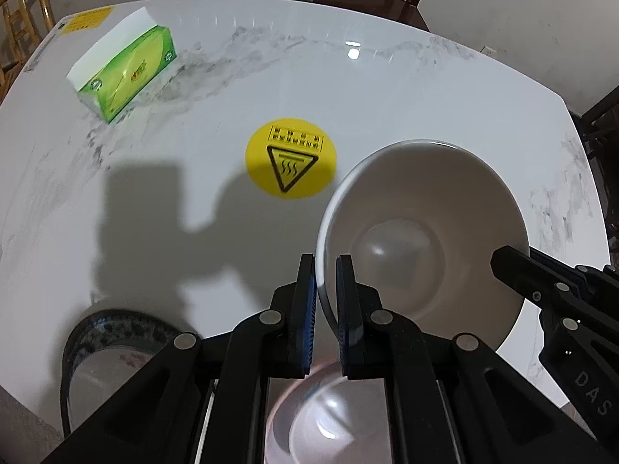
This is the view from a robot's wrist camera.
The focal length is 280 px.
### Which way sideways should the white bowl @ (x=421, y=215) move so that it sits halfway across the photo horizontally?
left

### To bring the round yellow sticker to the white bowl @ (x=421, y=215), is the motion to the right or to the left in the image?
right

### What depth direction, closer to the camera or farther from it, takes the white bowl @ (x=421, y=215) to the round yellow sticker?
farther

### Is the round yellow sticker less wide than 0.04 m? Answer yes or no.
no

